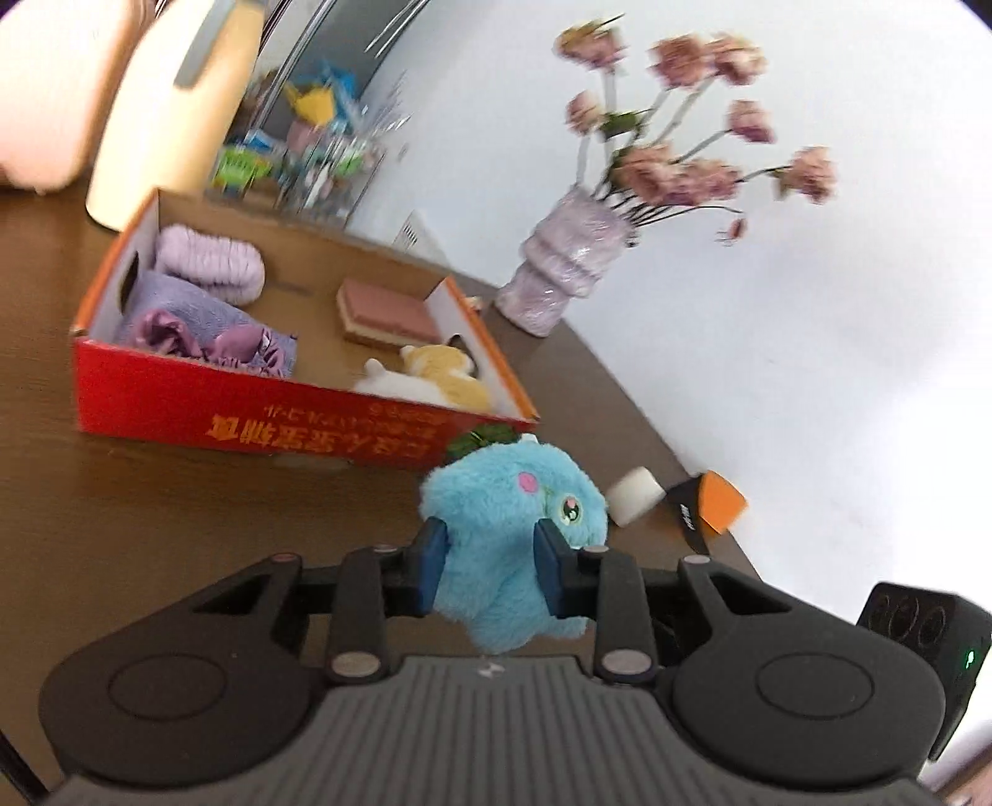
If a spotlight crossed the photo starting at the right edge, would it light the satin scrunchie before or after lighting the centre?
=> after
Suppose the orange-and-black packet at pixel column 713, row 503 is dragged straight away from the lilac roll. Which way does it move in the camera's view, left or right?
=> right
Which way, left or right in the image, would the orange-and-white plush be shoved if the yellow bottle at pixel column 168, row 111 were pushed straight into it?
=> right
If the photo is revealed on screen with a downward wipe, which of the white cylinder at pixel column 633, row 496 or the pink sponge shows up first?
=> the pink sponge
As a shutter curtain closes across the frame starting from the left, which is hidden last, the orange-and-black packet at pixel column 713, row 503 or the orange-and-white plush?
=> the orange-and-black packet
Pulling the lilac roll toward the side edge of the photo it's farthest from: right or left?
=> right
